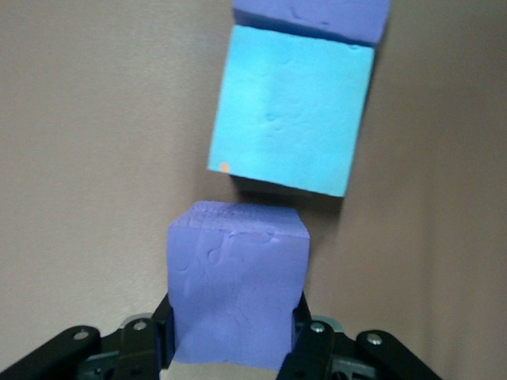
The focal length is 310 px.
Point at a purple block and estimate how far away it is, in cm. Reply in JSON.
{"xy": [238, 256], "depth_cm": 12.4}
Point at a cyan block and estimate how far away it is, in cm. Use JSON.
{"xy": [293, 96], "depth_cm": 12.6}
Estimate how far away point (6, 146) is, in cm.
17.9
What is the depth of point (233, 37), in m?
0.12
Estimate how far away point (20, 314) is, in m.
0.19
